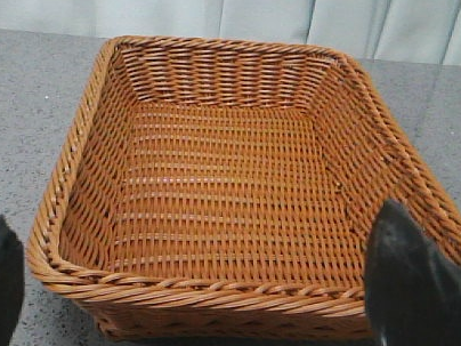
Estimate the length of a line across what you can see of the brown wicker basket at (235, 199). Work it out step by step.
Real span ~ 24.2 cm
Edges: (47, 187), (442, 187)
Span in the image = 442 - 47 = 395 px
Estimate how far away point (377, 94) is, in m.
0.468
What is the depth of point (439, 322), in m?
0.083
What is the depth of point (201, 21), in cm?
70.7
